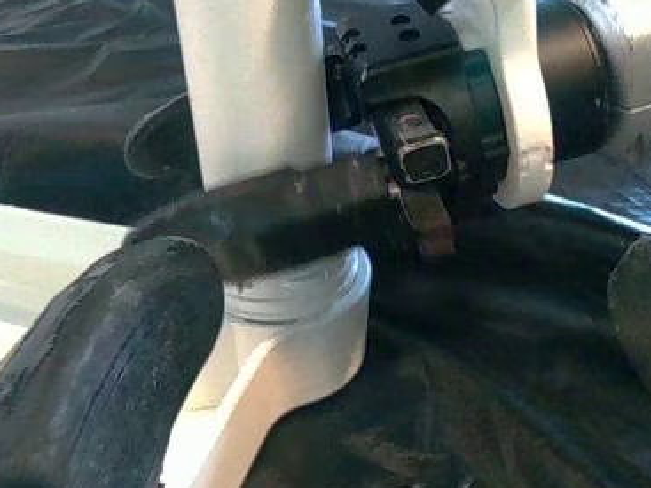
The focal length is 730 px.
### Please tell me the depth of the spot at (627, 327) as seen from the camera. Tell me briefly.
It's roughly 10.0 centimetres from the lens.

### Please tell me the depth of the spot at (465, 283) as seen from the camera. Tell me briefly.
It's roughly 25.0 centimetres from the lens.

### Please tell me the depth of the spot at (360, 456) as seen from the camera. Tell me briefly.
It's roughly 20.3 centimetres from the lens.

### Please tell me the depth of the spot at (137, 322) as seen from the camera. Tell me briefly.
It's roughly 7.8 centimetres from the lens.

